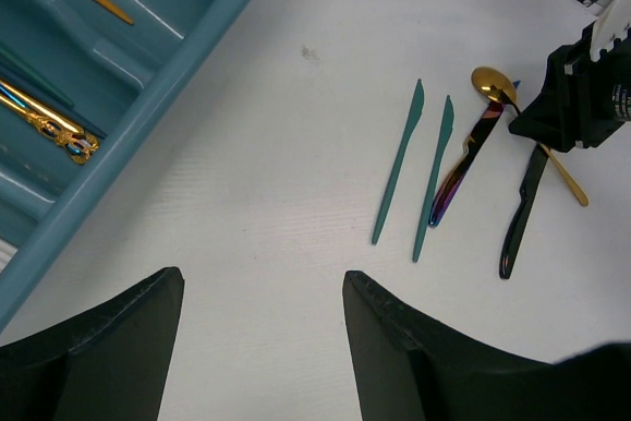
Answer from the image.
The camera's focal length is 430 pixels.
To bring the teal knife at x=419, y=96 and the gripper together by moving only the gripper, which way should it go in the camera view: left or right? right
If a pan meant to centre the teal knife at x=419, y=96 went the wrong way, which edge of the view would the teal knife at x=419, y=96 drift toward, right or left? right
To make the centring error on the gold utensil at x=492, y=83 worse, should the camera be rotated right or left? left
